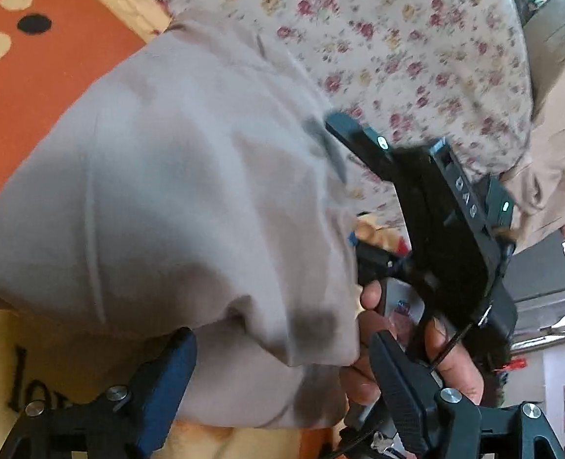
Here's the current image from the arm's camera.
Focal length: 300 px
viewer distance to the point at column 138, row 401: 2.6 in
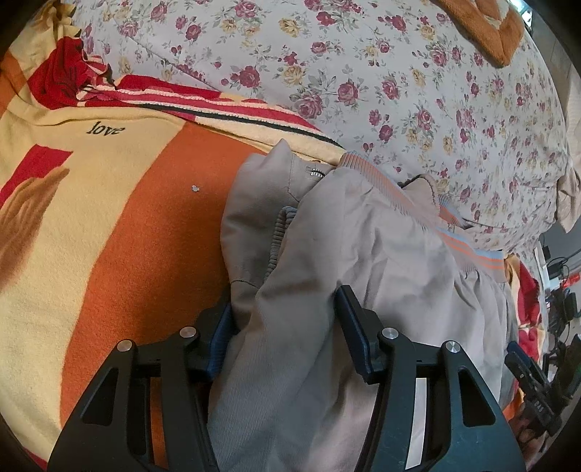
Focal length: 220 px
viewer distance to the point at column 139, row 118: 6.3 in
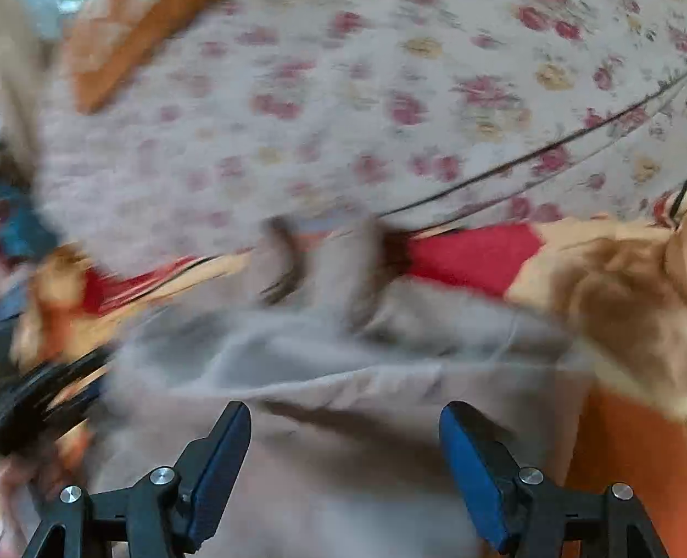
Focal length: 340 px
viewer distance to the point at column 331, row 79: 10.3 in
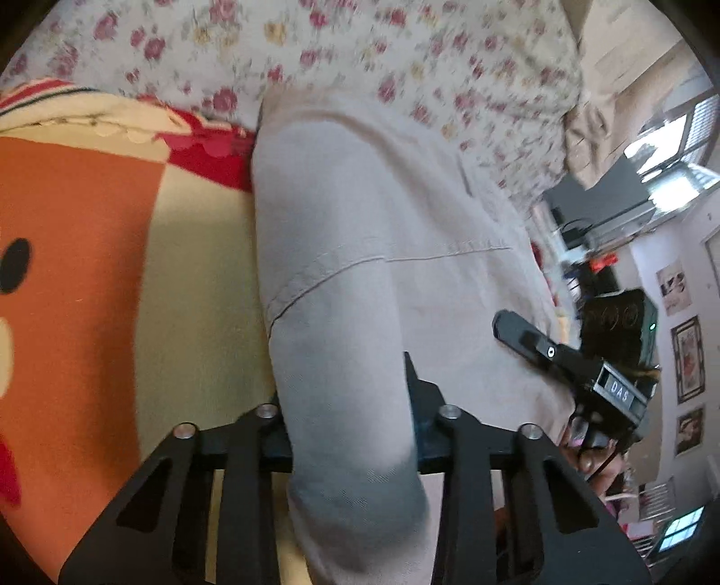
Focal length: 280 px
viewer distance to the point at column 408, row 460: 2.7 in
